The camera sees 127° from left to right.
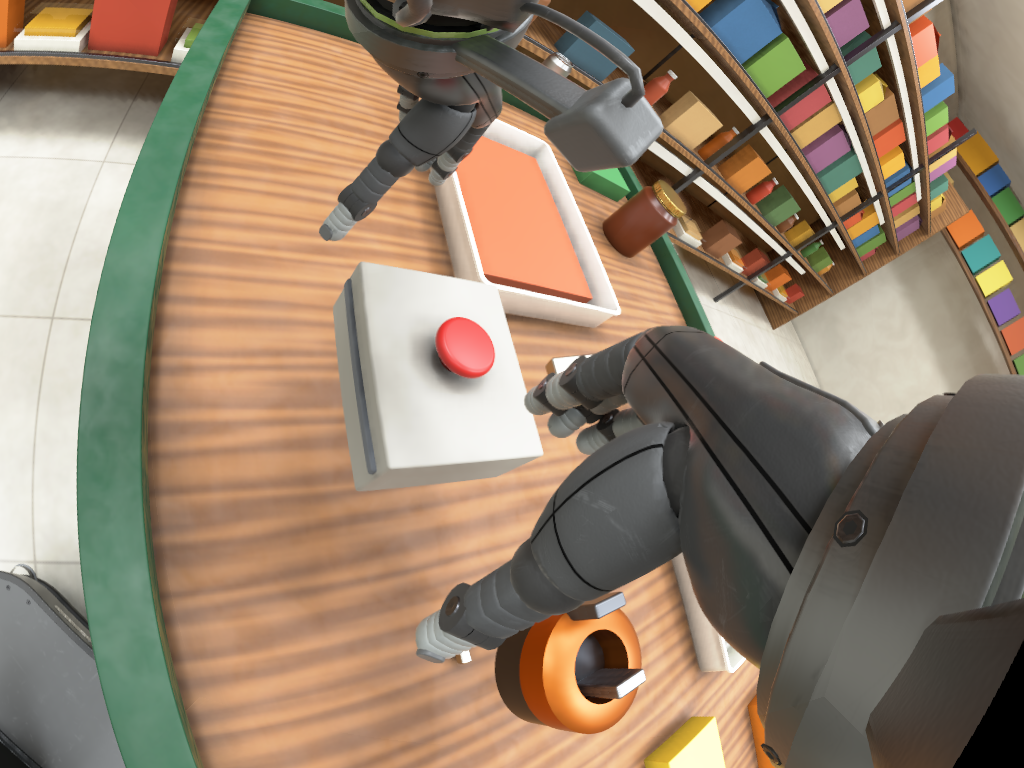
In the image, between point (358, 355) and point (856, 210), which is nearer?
point (358, 355)

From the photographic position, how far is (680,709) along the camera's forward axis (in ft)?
1.62

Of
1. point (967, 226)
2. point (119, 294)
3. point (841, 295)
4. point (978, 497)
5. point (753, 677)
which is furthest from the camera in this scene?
point (841, 295)

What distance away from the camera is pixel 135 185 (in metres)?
0.29

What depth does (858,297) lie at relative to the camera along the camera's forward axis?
15.411 feet

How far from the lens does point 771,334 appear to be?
437.1 cm

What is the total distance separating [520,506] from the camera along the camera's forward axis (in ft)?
1.61

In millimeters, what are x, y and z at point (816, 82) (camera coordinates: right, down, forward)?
(1357, -1344, 1434)

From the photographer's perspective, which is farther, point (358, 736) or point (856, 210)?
point (856, 210)

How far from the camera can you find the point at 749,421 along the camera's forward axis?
0.06 m

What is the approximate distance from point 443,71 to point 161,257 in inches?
13.10

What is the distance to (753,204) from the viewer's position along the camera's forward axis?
2.38 metres

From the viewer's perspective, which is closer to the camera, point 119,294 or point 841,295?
point 119,294

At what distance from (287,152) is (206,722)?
0.61 m

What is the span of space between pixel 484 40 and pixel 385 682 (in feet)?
1.38

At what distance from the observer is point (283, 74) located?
0.54 m

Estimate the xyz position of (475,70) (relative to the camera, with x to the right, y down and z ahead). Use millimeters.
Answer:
(-11, -94, 116)

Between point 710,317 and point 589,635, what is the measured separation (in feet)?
11.13

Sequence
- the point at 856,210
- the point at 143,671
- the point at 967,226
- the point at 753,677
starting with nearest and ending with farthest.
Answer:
the point at 143,671 → the point at 753,677 → the point at 856,210 → the point at 967,226

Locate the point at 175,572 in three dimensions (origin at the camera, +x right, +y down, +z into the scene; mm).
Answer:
(-250, 140, 260)

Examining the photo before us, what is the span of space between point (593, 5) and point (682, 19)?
0.49 m

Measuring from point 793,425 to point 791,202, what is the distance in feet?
10.24

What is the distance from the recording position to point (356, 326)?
242 millimetres
